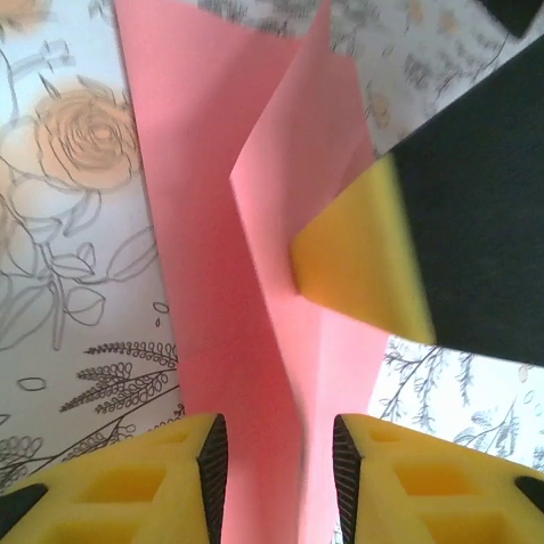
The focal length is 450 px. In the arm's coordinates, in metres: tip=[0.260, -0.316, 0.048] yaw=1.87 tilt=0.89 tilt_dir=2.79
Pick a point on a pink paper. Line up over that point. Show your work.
Pink paper: pixel (253, 136)
Where the gripper would land: (205, 419)
Offset right in the image: about 0.009 m
Offset up in the image: about 0.082 m
Image right, in the arm's axes = (cos(yaw), sin(yaw)) = (cos(1.87), sin(1.87)) = (-0.295, 0.956)
Image up, in the arm's axes = (-sin(yaw), cos(yaw)) = (-0.956, -0.295)
Move = offset right * image right + offset up * image up = 0.009 * (-0.295, 0.956) + 0.082 * (-0.956, -0.295) = (-0.081, -0.016) m
Target = tip + move = (0.260, -0.316) + (-0.081, -0.016) = (0.179, -0.332) m
Distance to move = sqrt((-0.081)^2 + (-0.016)^2) = 0.083 m
Lined up before the move (within 0.02 m)? 0.083 >= 0.02, so no
